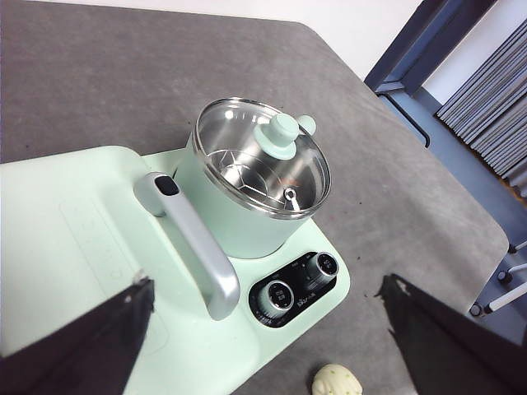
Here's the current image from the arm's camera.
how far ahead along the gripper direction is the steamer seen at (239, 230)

22.6 cm

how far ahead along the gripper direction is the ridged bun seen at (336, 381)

20.4 cm

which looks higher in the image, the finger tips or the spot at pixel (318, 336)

the finger tips

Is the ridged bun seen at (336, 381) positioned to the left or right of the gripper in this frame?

right

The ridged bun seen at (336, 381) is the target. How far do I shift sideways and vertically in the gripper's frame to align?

7.0 cm to the right; 25.5 cm down

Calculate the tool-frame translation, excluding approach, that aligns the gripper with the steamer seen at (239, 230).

3.1 cm to the left; 8.7 cm down

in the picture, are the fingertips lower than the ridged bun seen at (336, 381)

no

